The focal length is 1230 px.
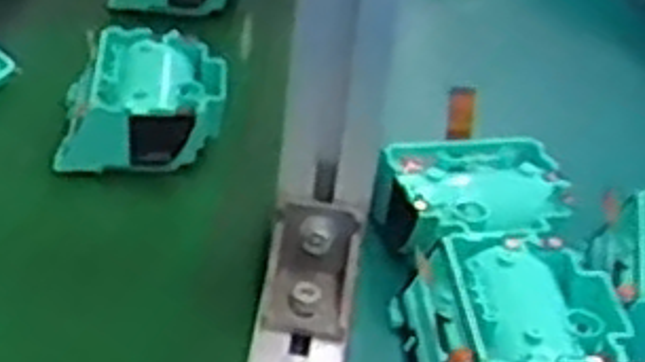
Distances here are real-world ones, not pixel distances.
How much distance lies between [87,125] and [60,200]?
3.8cm

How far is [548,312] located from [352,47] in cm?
13.3

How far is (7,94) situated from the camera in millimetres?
642

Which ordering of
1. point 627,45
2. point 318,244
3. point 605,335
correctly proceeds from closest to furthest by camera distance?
point 605,335, point 318,244, point 627,45

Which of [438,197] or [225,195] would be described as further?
[225,195]

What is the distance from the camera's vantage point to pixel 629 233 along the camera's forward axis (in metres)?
0.550

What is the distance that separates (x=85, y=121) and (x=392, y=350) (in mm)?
187

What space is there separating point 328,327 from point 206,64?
0.168 meters

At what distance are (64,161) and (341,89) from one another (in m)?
0.153

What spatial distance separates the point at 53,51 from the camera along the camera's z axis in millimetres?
663

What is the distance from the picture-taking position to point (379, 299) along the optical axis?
522 mm

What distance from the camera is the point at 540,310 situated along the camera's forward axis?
1.575 ft

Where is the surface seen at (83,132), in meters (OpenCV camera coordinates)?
(-0.114, -0.023, 0.580)

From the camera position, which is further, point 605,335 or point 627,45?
point 627,45

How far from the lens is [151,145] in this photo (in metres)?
0.577

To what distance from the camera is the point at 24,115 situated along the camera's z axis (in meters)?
0.627

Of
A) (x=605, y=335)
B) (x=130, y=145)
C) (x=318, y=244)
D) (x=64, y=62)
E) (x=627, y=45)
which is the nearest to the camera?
(x=605, y=335)

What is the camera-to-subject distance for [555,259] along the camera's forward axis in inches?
19.91

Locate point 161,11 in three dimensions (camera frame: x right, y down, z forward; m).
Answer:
(-0.094, -0.099, 0.711)

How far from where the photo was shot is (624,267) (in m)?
0.540

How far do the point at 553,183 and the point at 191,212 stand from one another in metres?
0.165

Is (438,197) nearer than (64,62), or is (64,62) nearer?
(438,197)

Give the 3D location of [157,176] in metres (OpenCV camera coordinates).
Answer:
(-0.079, -0.002, 0.586)
